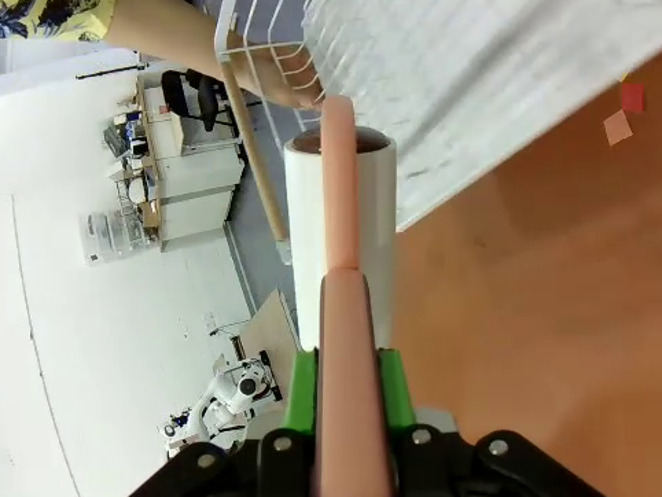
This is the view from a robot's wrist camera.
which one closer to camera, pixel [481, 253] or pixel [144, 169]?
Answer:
Pixel [481, 253].
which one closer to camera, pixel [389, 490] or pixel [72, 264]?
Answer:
Pixel [389, 490].
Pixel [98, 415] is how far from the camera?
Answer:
14.9 feet.
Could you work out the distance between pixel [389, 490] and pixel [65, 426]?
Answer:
17.6 feet.
